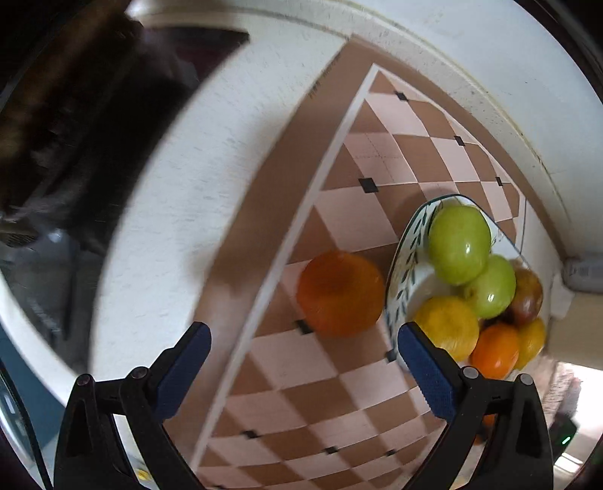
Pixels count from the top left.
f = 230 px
will need to grip the loose orange, how wide is it

2.1 inches

What depth would a depth sensor at the camera report for the loose orange?

4.7 inches

